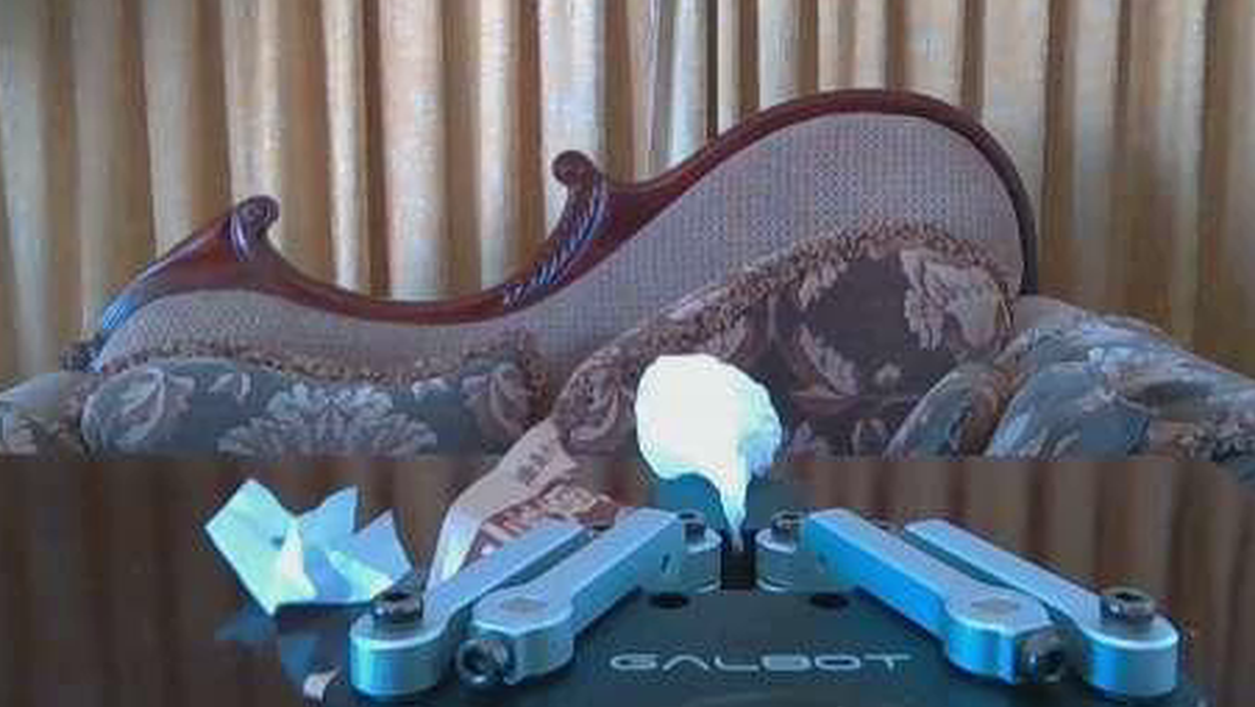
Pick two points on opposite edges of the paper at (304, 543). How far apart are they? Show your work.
Physical size ≈ 8.6 cm
Opposite edges: (217, 552), (397, 535)
Apparent size = √((397 − 217)² + (552 − 535)²) = 181 px
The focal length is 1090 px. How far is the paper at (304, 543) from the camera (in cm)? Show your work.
Depth = focal length × physical size ÷ apparent size = 1090 × 8.6 ÷ 181 = 51.8 cm
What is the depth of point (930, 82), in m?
2.453
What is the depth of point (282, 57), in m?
2.398
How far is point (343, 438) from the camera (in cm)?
164.8
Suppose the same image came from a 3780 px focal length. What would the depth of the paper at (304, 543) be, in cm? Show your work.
Depth = focal length × physical size ÷ apparent size = 3780 × 8.6 ÷ 181 = 179.6 cm
